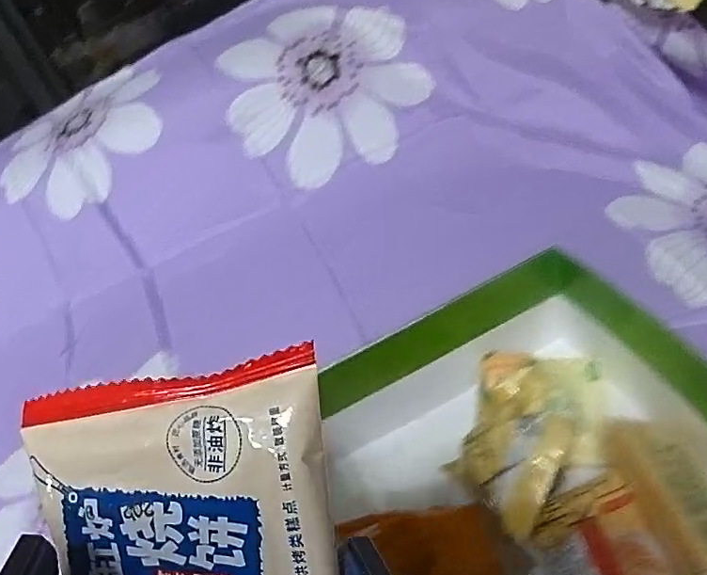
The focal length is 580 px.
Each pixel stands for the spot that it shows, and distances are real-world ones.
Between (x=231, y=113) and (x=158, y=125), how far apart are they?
8.3 centimetres

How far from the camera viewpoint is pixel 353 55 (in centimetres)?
62.3

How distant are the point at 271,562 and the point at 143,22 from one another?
1.30 meters

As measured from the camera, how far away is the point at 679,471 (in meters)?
0.23

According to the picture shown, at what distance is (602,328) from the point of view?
32.1 cm

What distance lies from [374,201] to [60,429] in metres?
0.48

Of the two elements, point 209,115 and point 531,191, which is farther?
point 209,115

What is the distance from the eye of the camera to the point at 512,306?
342mm

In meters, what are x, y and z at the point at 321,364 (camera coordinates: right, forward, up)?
(-0.023, 0.417, -0.055)

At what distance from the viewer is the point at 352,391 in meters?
0.32

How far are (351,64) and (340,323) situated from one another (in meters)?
0.33

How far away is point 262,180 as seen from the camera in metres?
0.61

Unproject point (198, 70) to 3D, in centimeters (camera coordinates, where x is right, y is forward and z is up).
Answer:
(-16.4, 63.0, 25.8)

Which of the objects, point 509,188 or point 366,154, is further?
point 366,154

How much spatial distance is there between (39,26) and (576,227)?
113.4cm

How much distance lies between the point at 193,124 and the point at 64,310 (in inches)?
9.96

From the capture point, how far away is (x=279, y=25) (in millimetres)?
646

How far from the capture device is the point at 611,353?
320 millimetres

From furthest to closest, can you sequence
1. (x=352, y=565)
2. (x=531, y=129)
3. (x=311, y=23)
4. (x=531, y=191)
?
1. (x=311, y=23)
2. (x=531, y=129)
3. (x=531, y=191)
4. (x=352, y=565)

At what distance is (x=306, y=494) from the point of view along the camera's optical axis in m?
0.10

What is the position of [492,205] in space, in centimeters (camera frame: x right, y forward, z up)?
(12.7, 51.5, 7.6)

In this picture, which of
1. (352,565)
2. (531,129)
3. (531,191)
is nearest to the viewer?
(352,565)

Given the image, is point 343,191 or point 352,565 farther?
point 343,191
